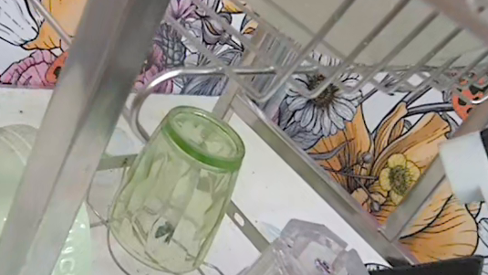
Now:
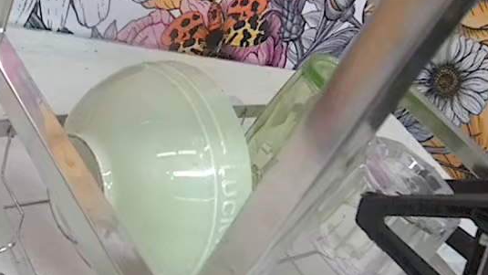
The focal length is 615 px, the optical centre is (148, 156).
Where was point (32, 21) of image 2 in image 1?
out of view
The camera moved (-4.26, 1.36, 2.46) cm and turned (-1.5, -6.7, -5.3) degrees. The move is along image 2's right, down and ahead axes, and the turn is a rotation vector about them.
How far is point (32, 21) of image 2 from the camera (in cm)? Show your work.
In image 1: out of view, so can't triangulate
Estimated depth: about 61.9 cm
